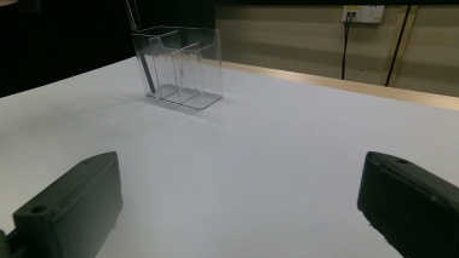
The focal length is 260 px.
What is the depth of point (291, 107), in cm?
36.9
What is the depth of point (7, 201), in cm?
24.8
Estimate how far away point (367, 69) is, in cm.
133.3
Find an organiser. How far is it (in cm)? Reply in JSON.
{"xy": [181, 67], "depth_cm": 36.1}
